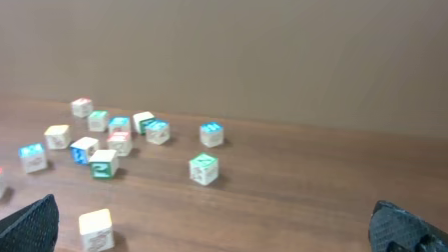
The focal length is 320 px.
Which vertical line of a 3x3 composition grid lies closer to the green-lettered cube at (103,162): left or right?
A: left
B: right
A

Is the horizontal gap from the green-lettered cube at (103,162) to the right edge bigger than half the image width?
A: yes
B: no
A

